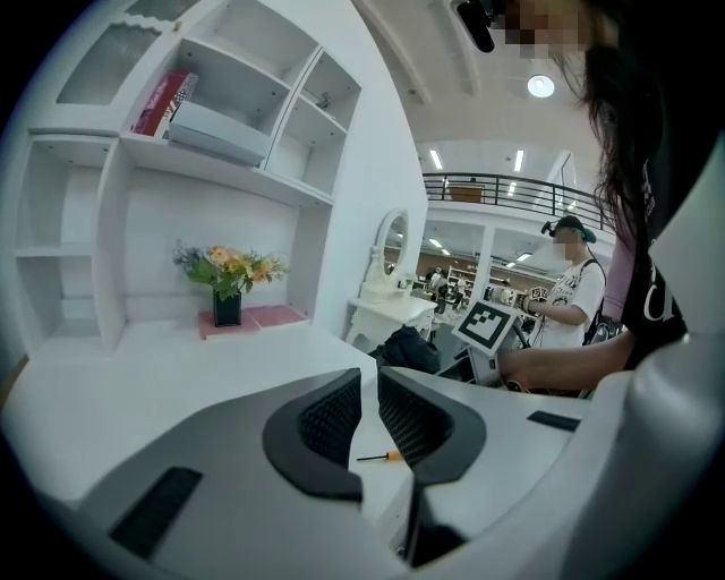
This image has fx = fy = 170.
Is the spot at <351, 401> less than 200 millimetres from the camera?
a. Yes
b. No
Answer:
a. Yes
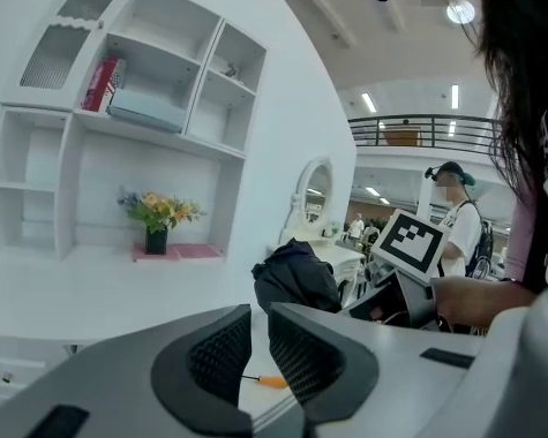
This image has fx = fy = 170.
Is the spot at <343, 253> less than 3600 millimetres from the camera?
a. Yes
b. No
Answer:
a. Yes
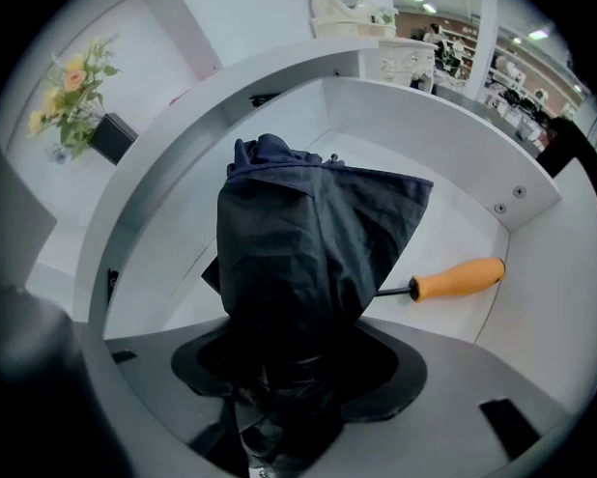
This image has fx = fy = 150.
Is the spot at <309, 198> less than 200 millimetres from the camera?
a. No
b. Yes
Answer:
b. Yes
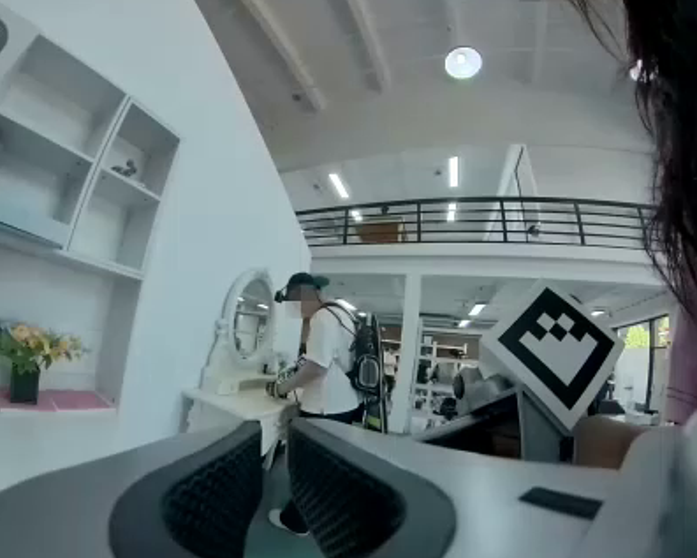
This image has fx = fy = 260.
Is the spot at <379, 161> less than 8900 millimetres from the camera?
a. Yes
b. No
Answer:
a. Yes
